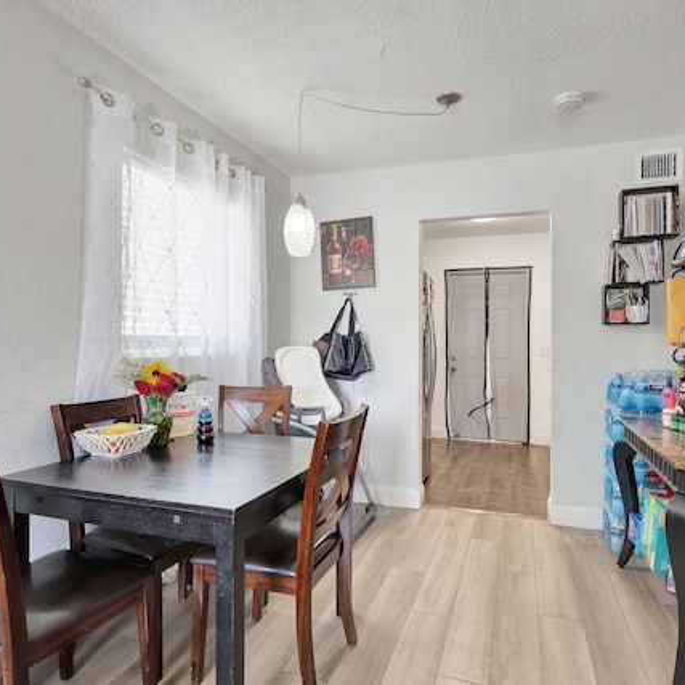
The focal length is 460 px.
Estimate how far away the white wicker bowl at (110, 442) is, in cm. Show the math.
Edges: (73, 437), (157, 431)
True size ~ 30.7 cm
Size in pixels = sqrt((157 - 73)**2 + (437 - 431)**2) = 84 px
Depth = focal length * true size / size in pixels = 460 * 30.7 / 84 = 168.1 cm
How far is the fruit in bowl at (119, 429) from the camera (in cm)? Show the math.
Edges: (99, 432), (138, 425)
True size ~ 15.0 cm
Size in pixels = sqrt((138 - 99)**2 + (432 - 425)**2) = 40 px
Depth = focal length * true size / size in pixels = 460 * 15.0 / 40 = 172.5 cm
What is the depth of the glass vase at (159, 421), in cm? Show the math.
Edges: (155, 395), (162, 446)
True size ~ 21.5 cm
Size in pixels = sqrt((162 - 155)**2 + (446 - 395)**2) = 51 px
Depth = focal length * true size / size in pixels = 460 * 21.5 / 51 = 193.9 cm
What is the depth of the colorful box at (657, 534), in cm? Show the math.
Edges: (654, 492), (656, 574)
True size ~ 36.8 cm
Size in pixels = sqrt((656 - 654)**2 + (574 - 492)**2) = 82 px
Depth = focal length * true size / size in pixels = 460 * 36.8 / 82 = 206.4 cm
